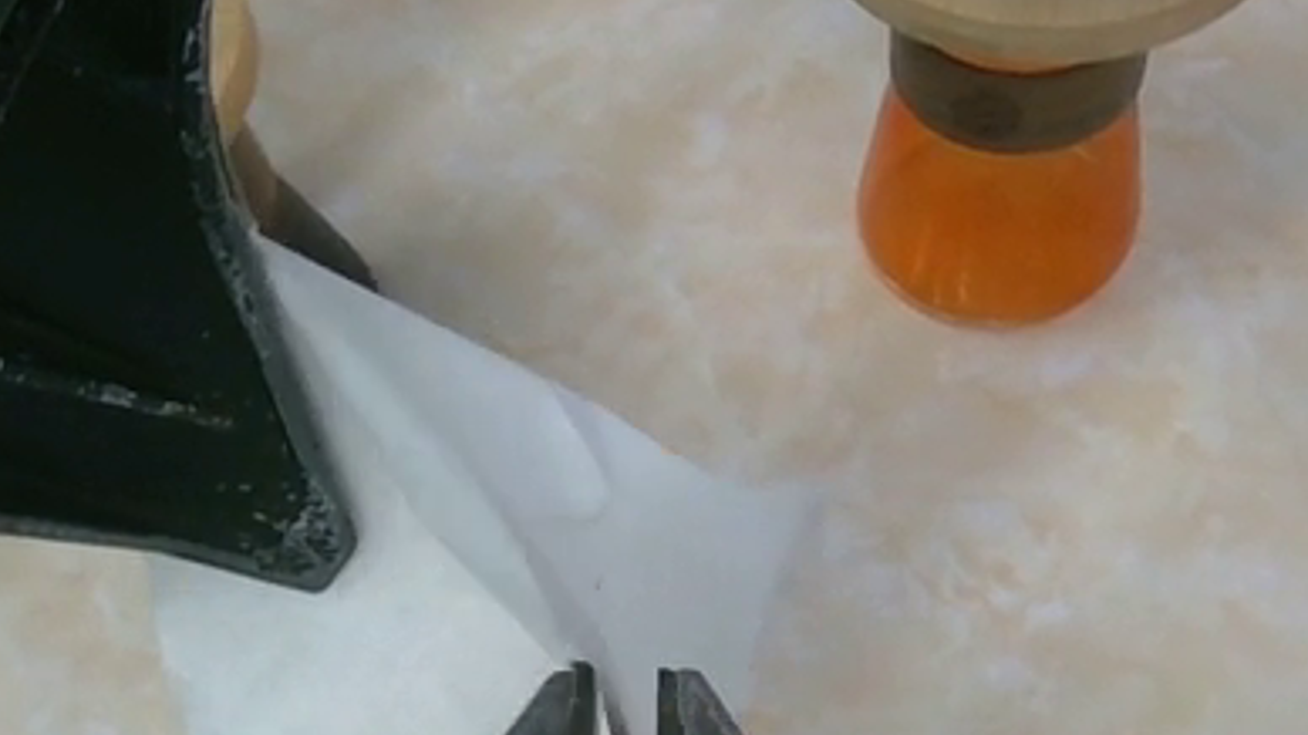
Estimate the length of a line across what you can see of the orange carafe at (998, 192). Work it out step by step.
Real span ≈ 8.3 cm
Edges: (865, 178), (1136, 208)
Span in pixels = sqrt((1136 - 865)^2 + (208 - 178)^2) = 273 px
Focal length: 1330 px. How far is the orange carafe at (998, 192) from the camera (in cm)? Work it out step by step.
Depth = focal length * real span / span in pixels = 1330 * 8.3 / 273 = 40.4 cm
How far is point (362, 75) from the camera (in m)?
0.510
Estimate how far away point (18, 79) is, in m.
0.138
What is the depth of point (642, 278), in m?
0.451
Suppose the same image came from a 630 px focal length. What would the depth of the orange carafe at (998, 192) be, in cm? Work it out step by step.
Depth = focal length * real span / span in pixels = 630 * 8.3 / 273 = 19.2 cm
